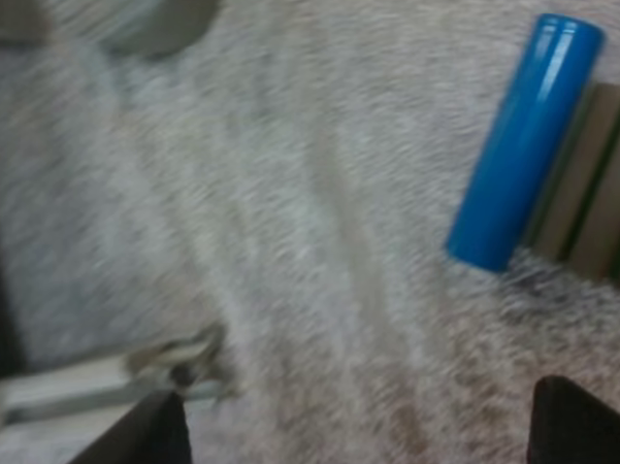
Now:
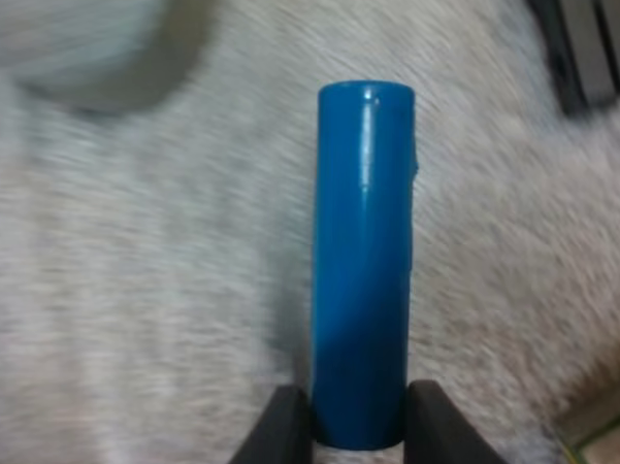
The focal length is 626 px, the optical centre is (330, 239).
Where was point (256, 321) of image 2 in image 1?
[307, 178]
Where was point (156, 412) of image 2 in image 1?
[252, 270]
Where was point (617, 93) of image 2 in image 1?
out of view
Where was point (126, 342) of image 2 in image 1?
[219, 223]
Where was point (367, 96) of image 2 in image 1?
moved
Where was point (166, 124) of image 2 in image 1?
[207, 50]
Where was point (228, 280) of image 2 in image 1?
[278, 157]
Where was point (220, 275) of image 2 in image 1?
[271, 155]
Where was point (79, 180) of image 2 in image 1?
[159, 112]
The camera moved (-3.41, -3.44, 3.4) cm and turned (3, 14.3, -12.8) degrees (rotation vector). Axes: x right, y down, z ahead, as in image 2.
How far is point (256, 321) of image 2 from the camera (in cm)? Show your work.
Same point in image 1: (307, 178)
Lens distortion: small
Corrected for the turn = (307, 178) rotated by (-3, -14.3, 12.8) degrees = (159, 188)
Disparity in y = 188 − 321 = -133 px
Pixels from centre = 188 − 239 = -51 px
Depth = (focal length × move down − pixels from centre × move ahead) ÷ disparity = (626 × (-3.44) − (-51) × 3.4) ÷ (-133) = (-2153.44 − (-173.4)) ÷ (-133) = -1980.04 ÷ (-133) = 14.9 cm
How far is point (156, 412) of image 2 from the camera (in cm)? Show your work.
Same point in image 1: (252, 270)
Lens distortion: small
Corrected for the turn = (252, 270) rotated by (-3, -14.3, 12.8) degrees = (76, 268)
Disparity in y = 268 − 412 = -144 px
Pixels from centre = 268 − 239 = 29 px
Depth = (focal length × move down − pixels from centre × move ahead) ÷ disparity = (626 × (-3.44) − 29 × 3.4) ÷ (-144) = (-2153.44 − 98.6) ÷ (-144) = -2252.04 ÷ (-144) = 15.6 cm
